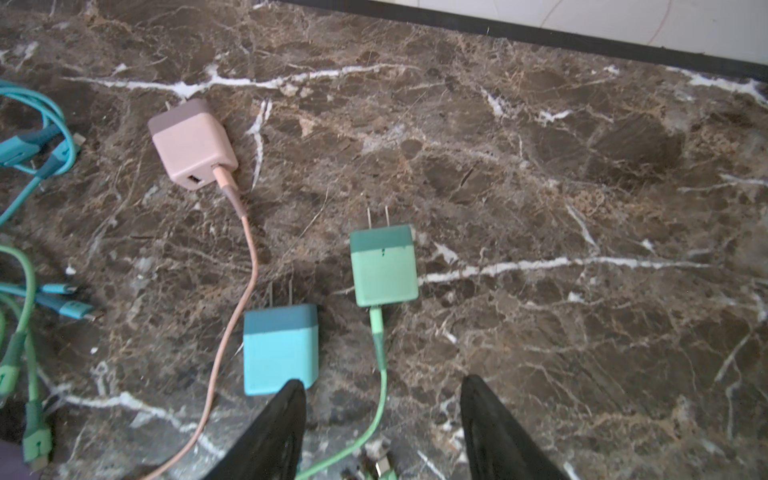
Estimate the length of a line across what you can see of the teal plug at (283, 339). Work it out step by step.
True size ≈ 4.4 cm
Edge pixels: (243, 339), (318, 339)
Size in the image = 318 − 243 = 75 px
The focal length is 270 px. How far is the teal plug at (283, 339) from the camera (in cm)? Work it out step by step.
Distance from the camera = focal length × true size / size in the image = 270 × 4.4 / 75 = 15.8 cm
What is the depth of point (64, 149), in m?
0.20
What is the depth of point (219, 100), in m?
0.22
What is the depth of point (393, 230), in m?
0.17
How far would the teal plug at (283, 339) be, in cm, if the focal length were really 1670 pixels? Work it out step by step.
Distance from the camera = focal length × true size / size in the image = 1670 × 4.4 / 75 = 98.0 cm
